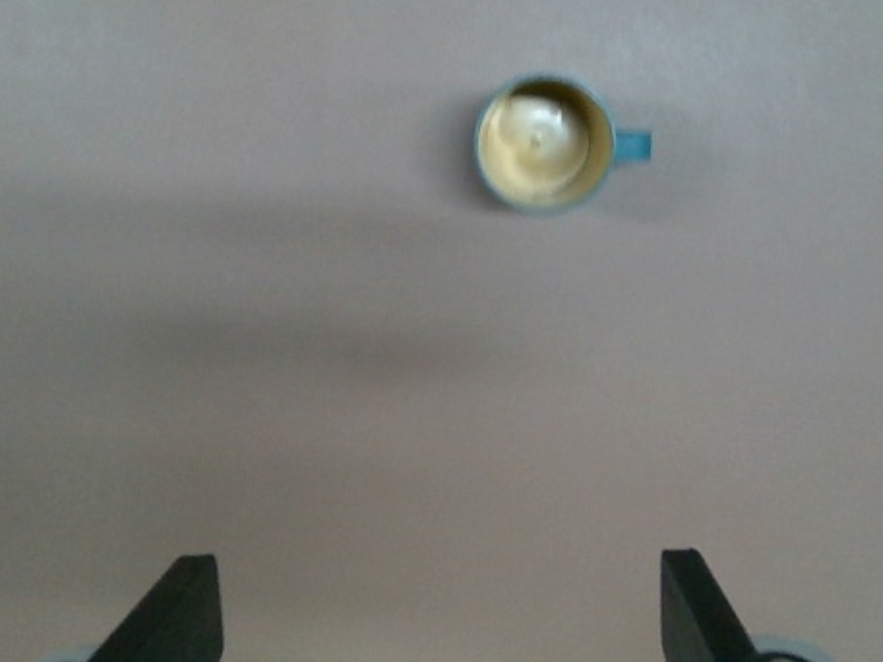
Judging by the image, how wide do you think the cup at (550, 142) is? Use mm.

About 94 millimeters.

